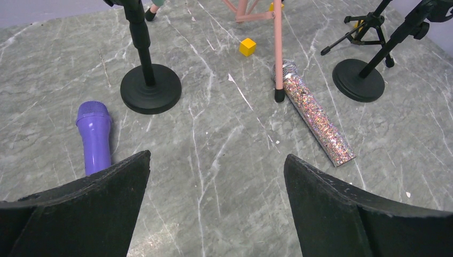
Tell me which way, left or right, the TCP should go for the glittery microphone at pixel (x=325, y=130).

right

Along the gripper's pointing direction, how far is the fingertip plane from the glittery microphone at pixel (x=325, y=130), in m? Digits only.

0.174

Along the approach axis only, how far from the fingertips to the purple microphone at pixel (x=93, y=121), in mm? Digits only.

143

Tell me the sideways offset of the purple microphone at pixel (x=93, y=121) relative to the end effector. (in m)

left by 0.193

